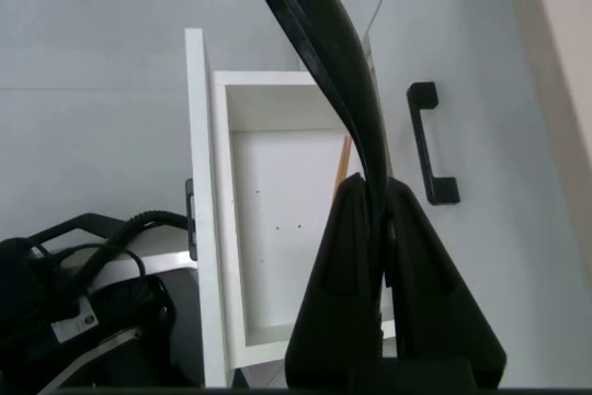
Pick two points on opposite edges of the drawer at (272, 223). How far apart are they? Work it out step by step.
Physical size ≈ 32.3 cm
Edge pixels: (265, 72), (280, 358)
Size in pixels = sqrt((280 - 265)^2 + (358 - 72)^2) = 286 px
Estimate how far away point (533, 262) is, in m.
0.205
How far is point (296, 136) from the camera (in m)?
0.557
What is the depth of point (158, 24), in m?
0.916
